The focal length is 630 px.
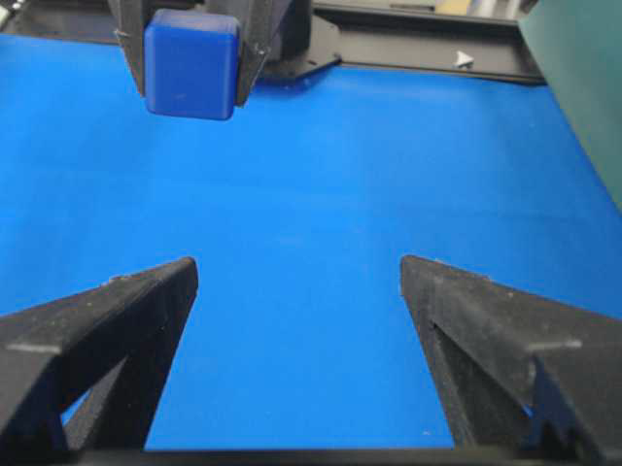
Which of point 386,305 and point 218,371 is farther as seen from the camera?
point 386,305

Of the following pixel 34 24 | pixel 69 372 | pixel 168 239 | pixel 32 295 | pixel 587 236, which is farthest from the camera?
pixel 34 24

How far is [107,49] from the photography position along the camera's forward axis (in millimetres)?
717

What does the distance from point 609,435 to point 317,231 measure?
473mm

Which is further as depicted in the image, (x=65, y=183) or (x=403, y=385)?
(x=65, y=183)

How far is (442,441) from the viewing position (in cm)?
41.8

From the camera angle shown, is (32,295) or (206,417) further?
(32,295)

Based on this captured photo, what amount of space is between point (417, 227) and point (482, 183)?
0.330ft

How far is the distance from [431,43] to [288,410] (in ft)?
1.88

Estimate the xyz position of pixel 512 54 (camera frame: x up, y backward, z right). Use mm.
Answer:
(245, -829, 269)

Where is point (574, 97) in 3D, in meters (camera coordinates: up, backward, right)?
(0.164, -0.717, 0.303)

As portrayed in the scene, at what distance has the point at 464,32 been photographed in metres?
0.85

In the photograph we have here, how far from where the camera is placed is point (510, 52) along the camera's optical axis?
2.732 feet

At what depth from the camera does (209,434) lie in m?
0.40

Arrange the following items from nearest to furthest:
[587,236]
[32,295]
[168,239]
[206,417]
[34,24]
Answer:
[206,417]
[32,295]
[168,239]
[587,236]
[34,24]

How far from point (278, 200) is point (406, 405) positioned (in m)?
0.22

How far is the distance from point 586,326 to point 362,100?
2.057 ft

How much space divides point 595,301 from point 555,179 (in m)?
0.16

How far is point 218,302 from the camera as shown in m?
0.47

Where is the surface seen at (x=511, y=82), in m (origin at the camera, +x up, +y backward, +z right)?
(0.194, -0.768, 0.248)

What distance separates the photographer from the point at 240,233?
534 millimetres

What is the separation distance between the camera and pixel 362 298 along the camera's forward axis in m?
0.50

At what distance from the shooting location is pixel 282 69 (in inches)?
27.64
